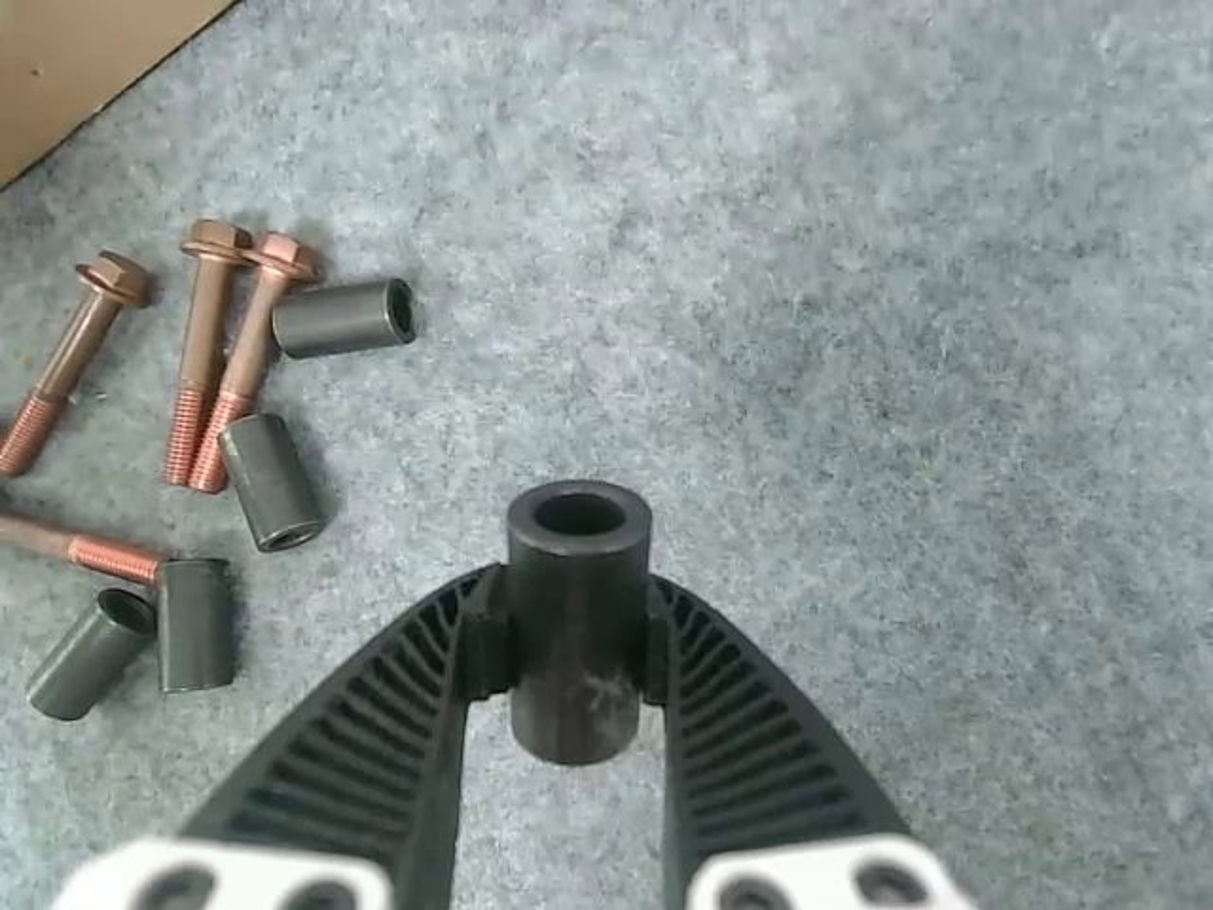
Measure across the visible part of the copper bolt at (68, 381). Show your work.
Real span ~ 6.7 cm
Edges: (38, 453), (122, 256)
Span in pixels = sqrt((122 - 38)**2 + (453 - 256)**2) = 214 px
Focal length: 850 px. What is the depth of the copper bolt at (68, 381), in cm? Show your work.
Distance from the camera = focal length * real span / span in pixels = 850 * 6.7 / 214 = 26.6 cm
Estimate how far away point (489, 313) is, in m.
0.231
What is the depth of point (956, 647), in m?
0.194
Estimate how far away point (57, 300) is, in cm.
26.7
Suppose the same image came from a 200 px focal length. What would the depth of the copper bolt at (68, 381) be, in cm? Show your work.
Distance from the camera = focal length * real span / span in pixels = 200 * 6.7 / 214 = 6.3 cm
